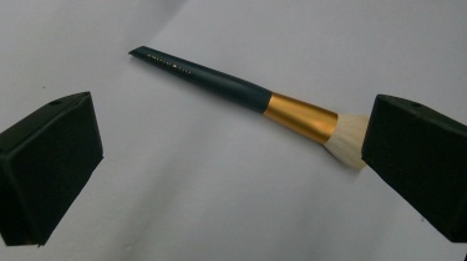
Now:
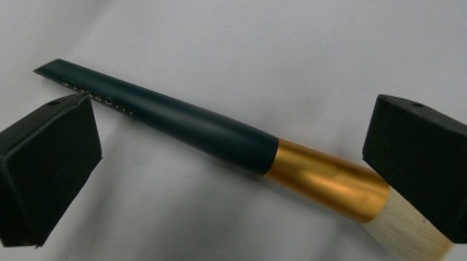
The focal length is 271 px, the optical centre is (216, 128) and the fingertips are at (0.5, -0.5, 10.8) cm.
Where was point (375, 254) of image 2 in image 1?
[338, 168]
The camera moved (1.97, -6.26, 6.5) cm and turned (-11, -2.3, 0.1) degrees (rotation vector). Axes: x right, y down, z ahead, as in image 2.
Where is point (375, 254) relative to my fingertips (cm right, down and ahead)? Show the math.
Same point in image 1: (338, 168)
Lens distortion: small
With the camera's turn undone = (338, 168) rotated by (11, 2.3, -0.1) degrees = (350, 116)
Shift in y = 116 − 254 = -138 px
Pixels from centre = 116 − 128 = -12 px
Depth = (focal length × move down − pixels from centre × move ahead) / shift = (271 × (-6.26) − (-12) × 6.5) / (-138) = (-1696.46 − (-78)) / (-138) = -1618.46 / (-138) = 11.7 cm
Right of the camera = (x − centre x) × depth / focal length = (375 − 216) × 11.7 / 271 = 6.9 cm
Down from the camera = (y − centre y) × depth / focal length = (254 − 128) × 11.7 / 271 = 5.4 cm
From the fingertips = (right, down, depth) − fingertips = (6.9, 5.4, 11.7) − (0.5, -0.5, 10.8) = (6.4, 5.9, 0.9) cm
Would the fingertips close on that exact spot? no
